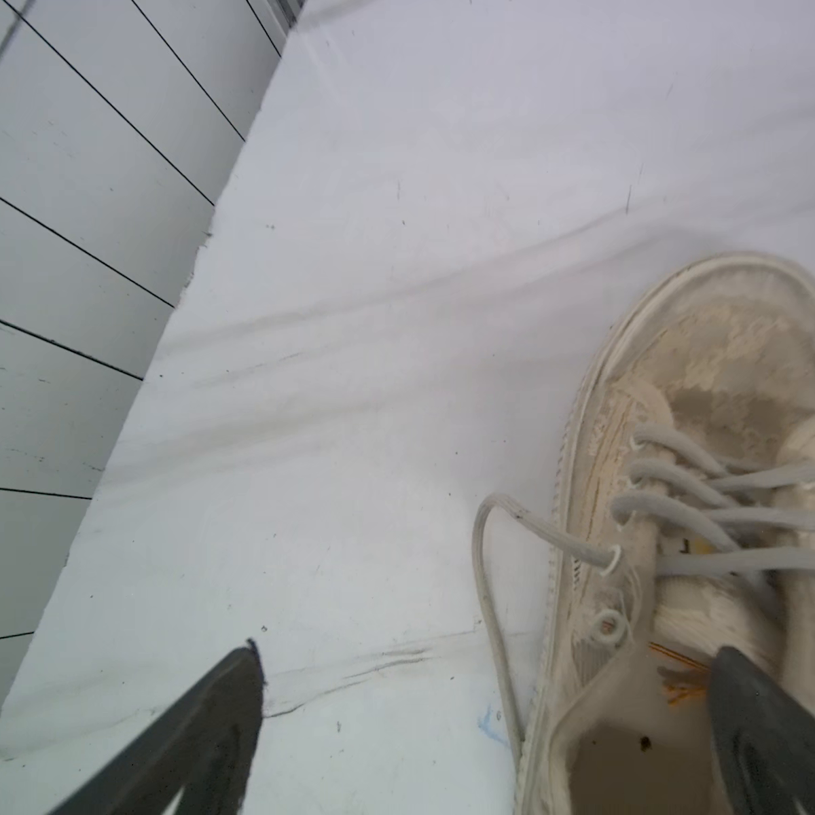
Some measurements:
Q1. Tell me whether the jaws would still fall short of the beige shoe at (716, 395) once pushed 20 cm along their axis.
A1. No.

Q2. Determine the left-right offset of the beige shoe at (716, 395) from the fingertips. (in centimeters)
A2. 9 cm to the right.

